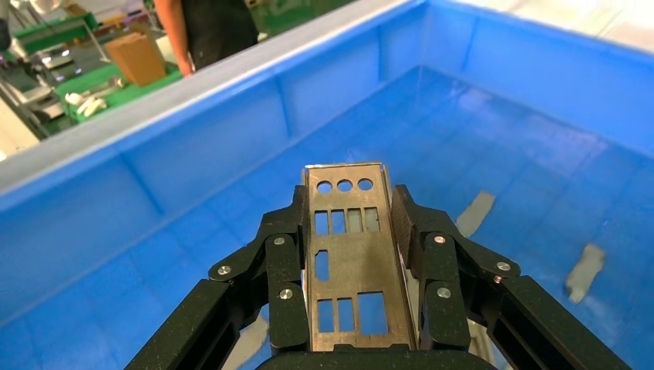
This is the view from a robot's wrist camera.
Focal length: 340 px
- Width across the cardboard box at (137, 58), please. Measure in meters. Just the number.
= 0.24
- Could you estimate how far the cardboard box at (137, 58) is from the camera? Measure in meters. Just the number.
= 1.86
